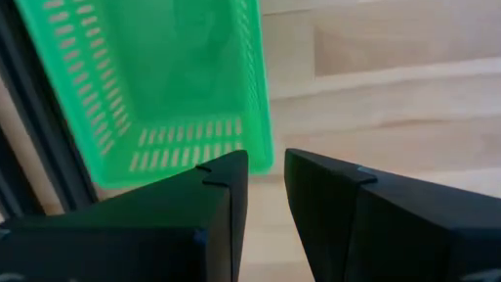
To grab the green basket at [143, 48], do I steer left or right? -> Left
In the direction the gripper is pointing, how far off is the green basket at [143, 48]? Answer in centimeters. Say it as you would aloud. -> Twelve centimetres
